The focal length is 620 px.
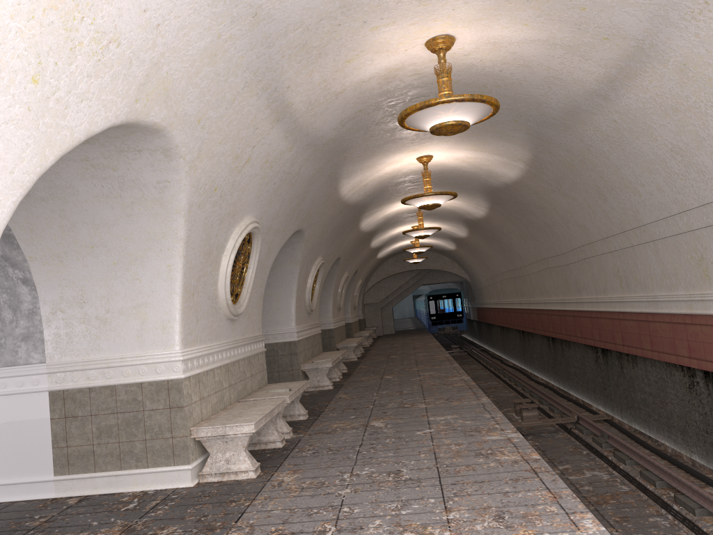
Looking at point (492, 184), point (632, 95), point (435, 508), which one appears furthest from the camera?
point (492, 184)

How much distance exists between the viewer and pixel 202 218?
5847mm

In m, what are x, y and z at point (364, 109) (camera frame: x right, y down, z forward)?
(0.10, -1.93, 7.55)

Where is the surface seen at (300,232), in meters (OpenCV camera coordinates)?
(-0.95, -0.60, 10.50)

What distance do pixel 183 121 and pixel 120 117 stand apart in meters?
0.80

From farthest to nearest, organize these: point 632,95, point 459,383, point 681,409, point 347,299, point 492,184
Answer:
point 347,299, point 492,184, point 459,383, point 681,409, point 632,95

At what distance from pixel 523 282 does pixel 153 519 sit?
14.4 meters

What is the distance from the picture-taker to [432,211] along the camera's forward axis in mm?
17515

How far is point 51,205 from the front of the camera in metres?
5.27

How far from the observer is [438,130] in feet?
19.8

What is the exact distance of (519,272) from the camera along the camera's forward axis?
17.7 metres

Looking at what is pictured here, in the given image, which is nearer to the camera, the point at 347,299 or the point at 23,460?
the point at 23,460

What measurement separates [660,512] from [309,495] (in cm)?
433

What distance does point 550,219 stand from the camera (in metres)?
12.0

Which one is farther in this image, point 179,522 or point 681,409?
point 681,409

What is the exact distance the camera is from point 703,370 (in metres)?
7.68

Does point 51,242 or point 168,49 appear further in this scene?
point 51,242

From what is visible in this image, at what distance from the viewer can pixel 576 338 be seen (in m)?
12.9

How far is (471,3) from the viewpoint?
5416mm

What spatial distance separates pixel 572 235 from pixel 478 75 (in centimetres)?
531

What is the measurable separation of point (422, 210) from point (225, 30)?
13388 millimetres

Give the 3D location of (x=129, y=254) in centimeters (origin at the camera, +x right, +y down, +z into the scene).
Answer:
(-206, -12, 561)

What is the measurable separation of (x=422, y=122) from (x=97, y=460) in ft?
14.4
